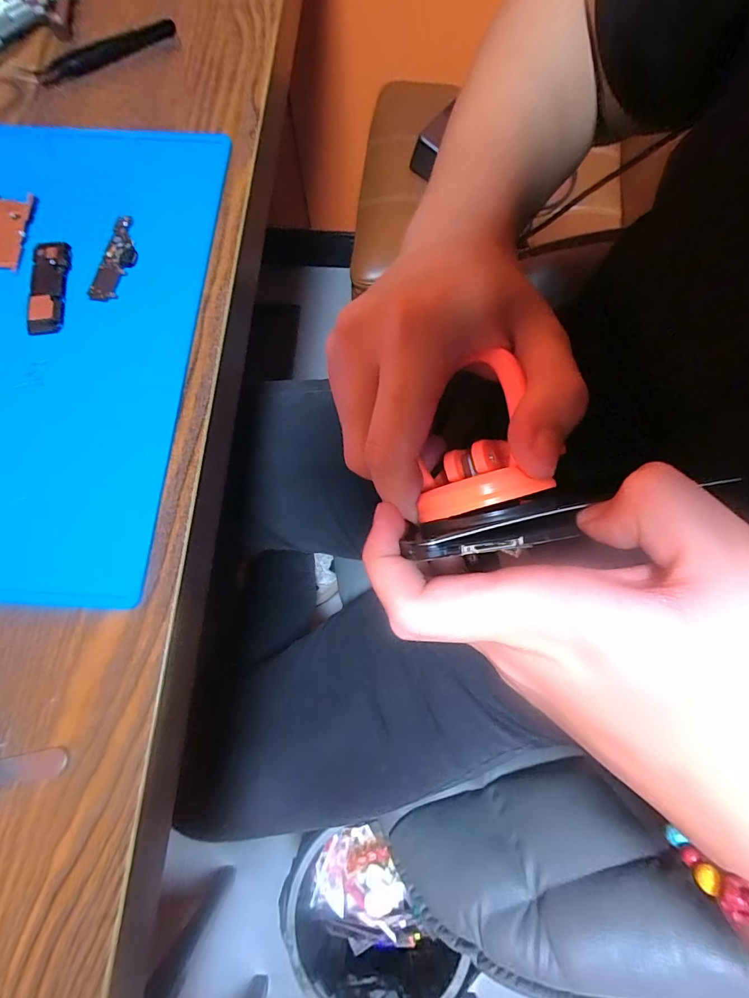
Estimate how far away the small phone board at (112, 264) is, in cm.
26.6
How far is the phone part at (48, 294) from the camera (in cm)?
26.1
